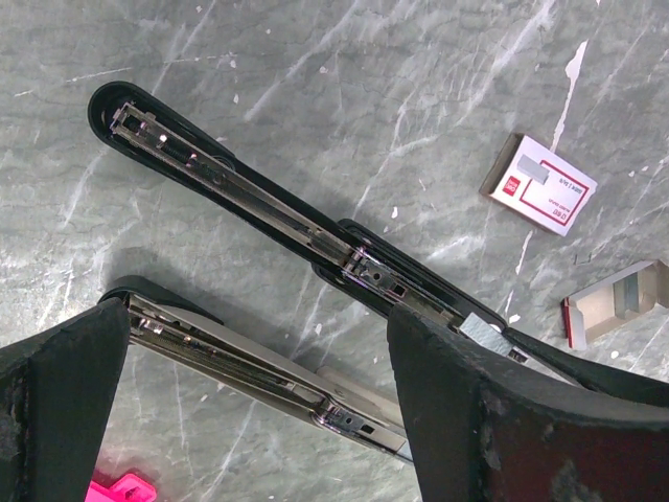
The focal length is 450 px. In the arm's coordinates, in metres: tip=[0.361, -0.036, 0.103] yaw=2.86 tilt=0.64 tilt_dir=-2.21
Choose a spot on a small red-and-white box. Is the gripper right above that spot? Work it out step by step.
Small red-and-white box: pixel (535, 183)
Spot straight below the gripper: (217, 233)
Offset right in the image ≈ 0.187 m
Offset up in the image ≈ 0.025 m
Image right, in the arm's axes = (cos(yaw), sin(yaw)) = (cos(2.86), sin(2.86)) = (-0.961, 0.278)
Image up, in the arm's axes = (-sin(yaw), cos(yaw)) = (-0.278, -0.961)
Move = offset right × image right + offset up × image up = 0.187 × (-0.961, 0.278) + 0.025 × (-0.278, -0.961) = (-0.187, 0.028) m
Goal = tip + move = (0.361, -0.036) + (-0.187, 0.028) = (0.174, -0.008) m
Length of the move = √((-0.187)² + 0.028²) = 0.189 m
Lined up (within 0.02 m)? 0.189 ≥ 0.02, so no
